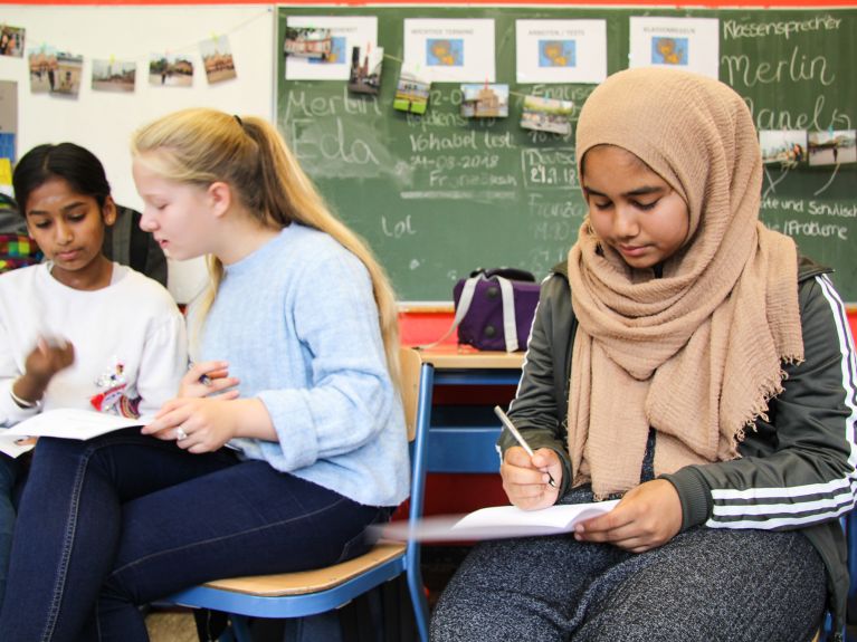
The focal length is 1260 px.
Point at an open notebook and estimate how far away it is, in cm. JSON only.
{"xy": [498, 521], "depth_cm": 190.5}
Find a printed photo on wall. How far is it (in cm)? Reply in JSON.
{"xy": [561, 50], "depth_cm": 377.8}
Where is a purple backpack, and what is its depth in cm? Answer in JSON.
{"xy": [495, 308], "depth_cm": 324.8}
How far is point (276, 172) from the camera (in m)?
2.47
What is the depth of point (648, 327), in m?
2.05
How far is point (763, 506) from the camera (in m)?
1.90
